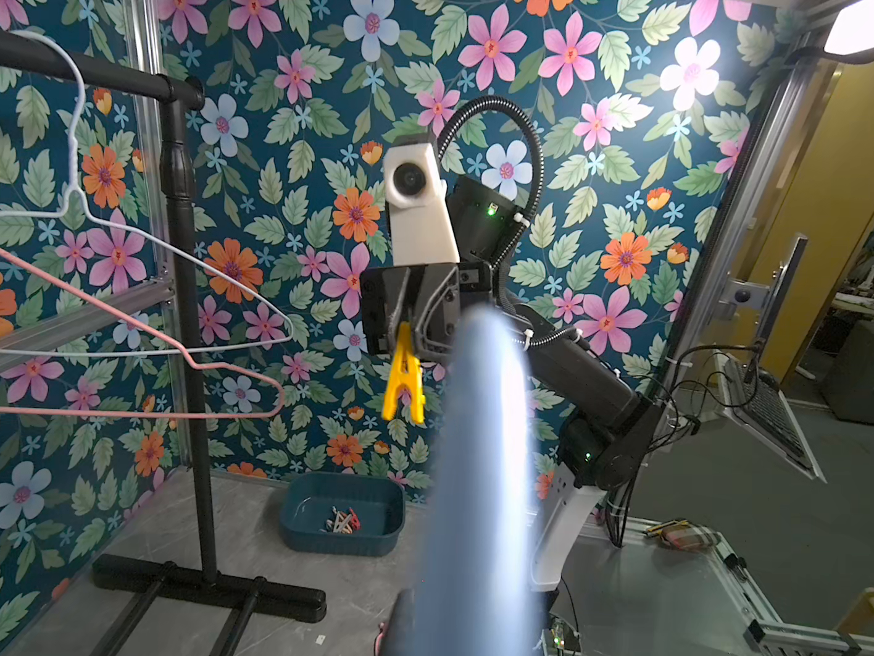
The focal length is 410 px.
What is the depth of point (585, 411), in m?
0.534
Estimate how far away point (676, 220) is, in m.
0.764
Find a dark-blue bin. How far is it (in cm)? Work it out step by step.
Pixel: (317, 492)
Edges: (282, 509), (404, 519)
Size in pixels = √((404 − 282)² + (519 − 509)²) = 122 px
Physical size ≈ 26.0 cm
Distance from the camera = focal length × physical size ÷ size in pixels = 410 × 26.0 ÷ 122 = 87.4 cm
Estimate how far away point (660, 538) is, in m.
1.011
